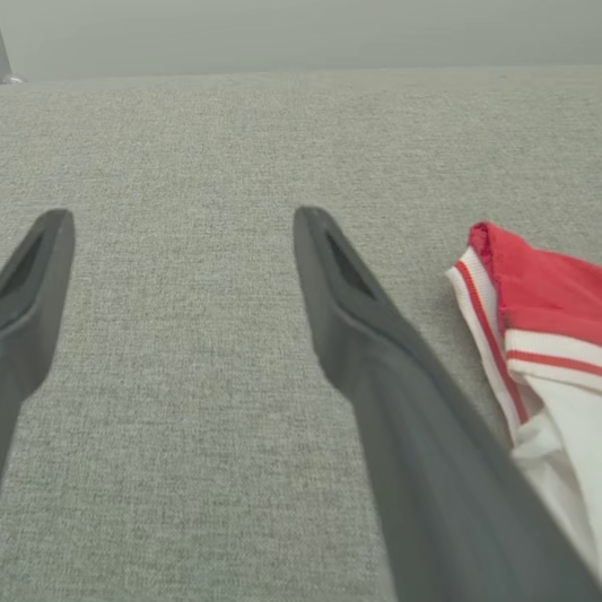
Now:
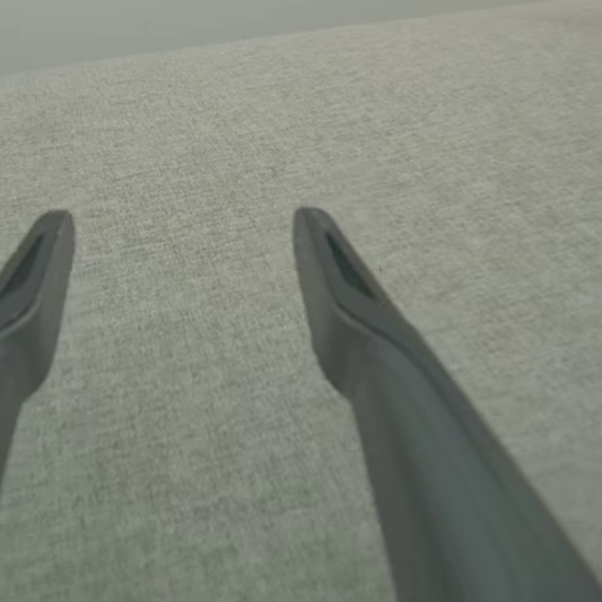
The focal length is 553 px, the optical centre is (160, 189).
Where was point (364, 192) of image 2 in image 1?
[582, 169]
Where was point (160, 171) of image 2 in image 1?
[447, 139]
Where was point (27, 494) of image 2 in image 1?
[392, 256]
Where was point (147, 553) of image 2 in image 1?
[451, 284]
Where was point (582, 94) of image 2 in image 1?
out of view
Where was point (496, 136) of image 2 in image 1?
out of view
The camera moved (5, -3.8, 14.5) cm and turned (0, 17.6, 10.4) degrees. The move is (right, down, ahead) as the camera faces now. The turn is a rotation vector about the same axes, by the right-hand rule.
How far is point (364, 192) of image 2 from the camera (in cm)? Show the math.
Same point in image 1: (582, 169)
Lens distortion: too large to triangulate
Depth ≈ 16.1 cm
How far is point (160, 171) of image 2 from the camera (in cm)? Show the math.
Same point in image 1: (447, 139)
Lens distortion: small
Corrected for the turn = (447, 139) rotated by (0, -17.6, -10.4) degrees = (245, 112)
Shift in x = 245 - 160 = 85 px
Pixels from centre = 245 - 160 = 85 px
Depth = (focal length × move right - pixels from centre × move ahead) / shift = (553 × 5 - 85 × 14.5) / 85 = (2765 - 1232.5) / 85 = 1532.5 / 85 = 18.0 cm
